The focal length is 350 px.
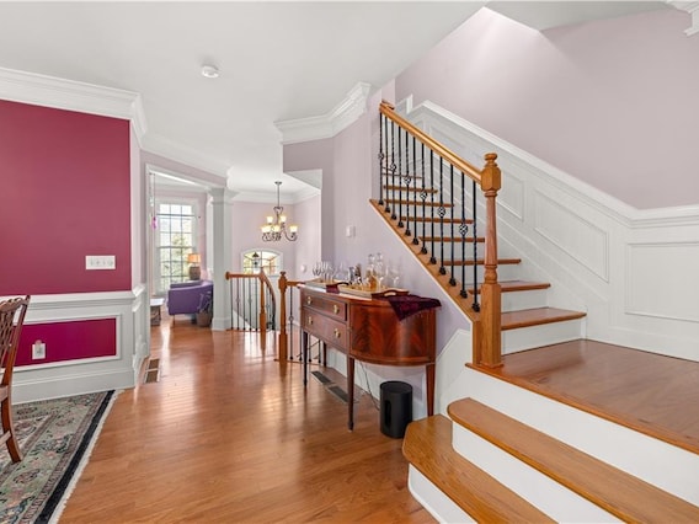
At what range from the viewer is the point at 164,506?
1734 mm

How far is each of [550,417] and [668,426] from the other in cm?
41

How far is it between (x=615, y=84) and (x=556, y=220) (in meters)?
0.99

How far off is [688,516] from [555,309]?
1.71 m

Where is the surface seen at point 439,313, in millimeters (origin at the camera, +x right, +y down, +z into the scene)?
(631, 357, 2456)

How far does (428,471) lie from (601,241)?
2.00 meters

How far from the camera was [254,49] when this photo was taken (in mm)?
2559

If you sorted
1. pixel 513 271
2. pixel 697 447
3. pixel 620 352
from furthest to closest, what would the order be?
pixel 513 271 → pixel 620 352 → pixel 697 447

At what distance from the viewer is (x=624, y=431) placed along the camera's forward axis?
4.47 ft

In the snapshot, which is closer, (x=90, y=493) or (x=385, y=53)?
(x=90, y=493)

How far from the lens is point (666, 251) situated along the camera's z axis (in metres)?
2.25

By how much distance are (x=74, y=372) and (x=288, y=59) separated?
3315 mm

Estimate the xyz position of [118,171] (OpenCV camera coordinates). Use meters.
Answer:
(-2.21, -0.87, 3.29)

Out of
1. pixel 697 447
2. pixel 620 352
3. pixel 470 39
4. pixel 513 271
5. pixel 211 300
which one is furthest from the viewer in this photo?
pixel 211 300

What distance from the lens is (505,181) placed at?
127 inches

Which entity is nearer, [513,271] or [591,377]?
[591,377]

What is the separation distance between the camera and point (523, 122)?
3057 millimetres

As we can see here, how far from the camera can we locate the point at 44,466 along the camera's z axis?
6.64 feet

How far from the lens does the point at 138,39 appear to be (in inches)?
94.4

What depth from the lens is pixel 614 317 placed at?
8.09 ft

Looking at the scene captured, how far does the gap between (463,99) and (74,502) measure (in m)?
4.42

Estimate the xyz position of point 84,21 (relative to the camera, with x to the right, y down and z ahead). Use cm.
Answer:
(-171, -155, 221)

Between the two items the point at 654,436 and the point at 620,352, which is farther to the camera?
the point at 620,352
